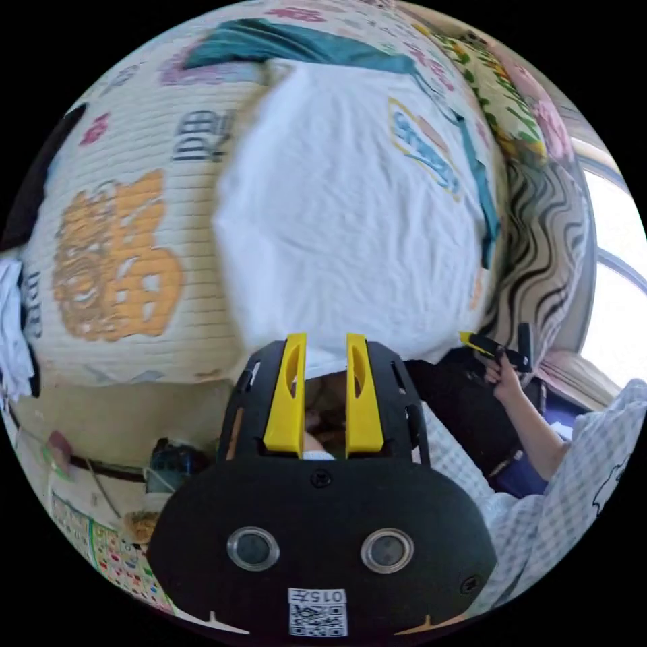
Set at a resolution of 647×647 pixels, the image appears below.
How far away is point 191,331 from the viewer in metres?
0.178

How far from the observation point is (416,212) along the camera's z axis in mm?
260

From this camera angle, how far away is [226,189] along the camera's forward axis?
5.62 inches

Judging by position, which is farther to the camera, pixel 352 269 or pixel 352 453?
pixel 352 269

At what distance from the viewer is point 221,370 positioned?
20.9 centimetres

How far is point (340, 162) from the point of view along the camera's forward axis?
0.179 metres

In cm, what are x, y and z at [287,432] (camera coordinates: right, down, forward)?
(-1.5, 3.8, 6.4)

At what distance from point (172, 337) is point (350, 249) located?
23.9 cm

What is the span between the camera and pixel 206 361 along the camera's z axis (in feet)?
0.644

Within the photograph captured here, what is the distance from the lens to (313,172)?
17.3 centimetres

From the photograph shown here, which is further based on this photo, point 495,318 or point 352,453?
point 495,318

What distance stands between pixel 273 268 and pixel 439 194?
34.5cm

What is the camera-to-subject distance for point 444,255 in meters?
0.332

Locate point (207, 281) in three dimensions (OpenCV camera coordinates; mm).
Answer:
(-127, -51, 172)

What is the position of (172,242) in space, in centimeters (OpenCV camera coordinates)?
(-15.7, -8.8, 14.1)

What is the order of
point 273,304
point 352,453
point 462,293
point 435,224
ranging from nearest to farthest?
point 352,453, point 273,304, point 435,224, point 462,293

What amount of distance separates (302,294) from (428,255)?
0.251 meters

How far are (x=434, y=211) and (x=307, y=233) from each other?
260mm

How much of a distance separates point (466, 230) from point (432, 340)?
28.6cm

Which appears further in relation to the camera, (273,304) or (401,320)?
(401,320)

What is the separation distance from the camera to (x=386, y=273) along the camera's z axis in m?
0.272

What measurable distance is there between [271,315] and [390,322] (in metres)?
0.199

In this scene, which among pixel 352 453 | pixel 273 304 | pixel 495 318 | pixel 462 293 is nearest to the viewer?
pixel 352 453
